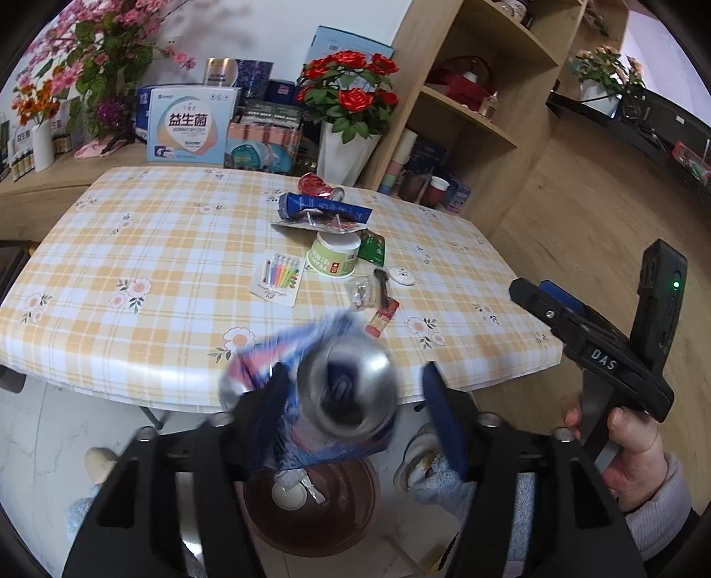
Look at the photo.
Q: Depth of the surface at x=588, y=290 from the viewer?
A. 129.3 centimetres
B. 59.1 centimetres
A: B. 59.1 centimetres
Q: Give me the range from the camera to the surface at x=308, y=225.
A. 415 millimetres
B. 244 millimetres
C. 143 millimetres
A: A. 415 millimetres
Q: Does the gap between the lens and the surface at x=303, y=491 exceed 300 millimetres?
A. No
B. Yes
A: B. Yes
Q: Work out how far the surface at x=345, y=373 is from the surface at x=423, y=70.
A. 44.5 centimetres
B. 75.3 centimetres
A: B. 75.3 centimetres
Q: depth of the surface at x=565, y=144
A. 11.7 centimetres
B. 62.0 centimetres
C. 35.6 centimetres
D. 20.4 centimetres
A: B. 62.0 centimetres
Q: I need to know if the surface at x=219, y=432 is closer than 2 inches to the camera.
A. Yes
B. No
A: B. No
